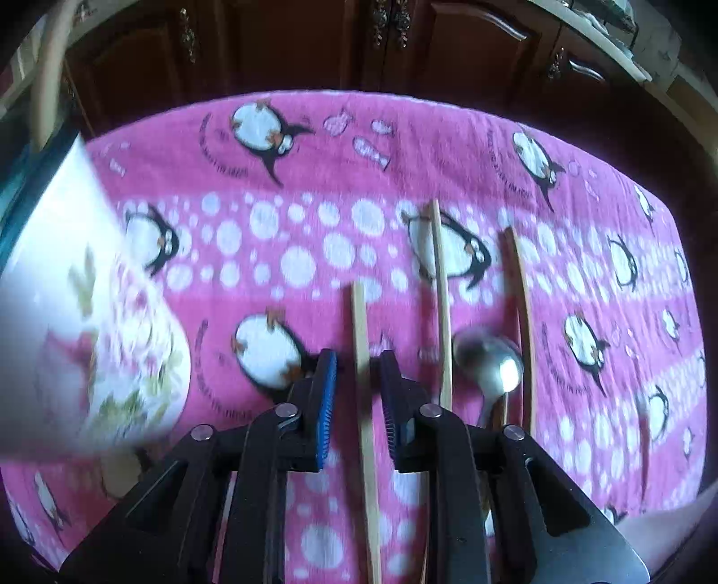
Can the camera see the pale wooden chopstick right now? Write 1 for yes and 0 for no.
Answer:
1
Depth reading at point (x=185, y=237) (m)? Roughly is fine.
Answer:
0.15
The shiny metal spoon closer than 0.3 meters to the lens? Write 1 for yes and 0 for no.
Answer:
1
how far is it point (x=191, y=141) to the pink penguin-print cloth at pixel (x=278, y=189)
In m, please. Roughly is fine.
Answer:
0.08
How far is point (x=225, y=87) from me, looking through this camera (m)? Roughly is fine.
Answer:
0.44
